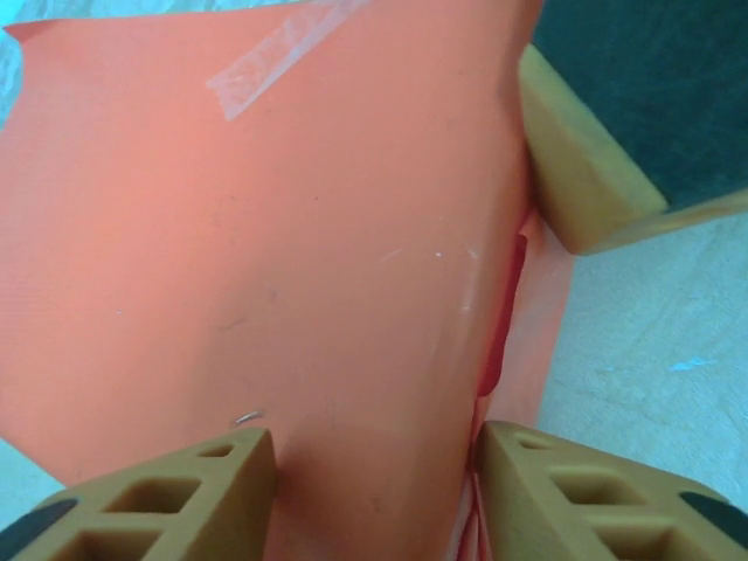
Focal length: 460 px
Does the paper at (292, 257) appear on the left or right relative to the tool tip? left
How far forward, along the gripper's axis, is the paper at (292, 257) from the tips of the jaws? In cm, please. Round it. 3 centimetres
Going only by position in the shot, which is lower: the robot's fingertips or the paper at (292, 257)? the robot's fingertips
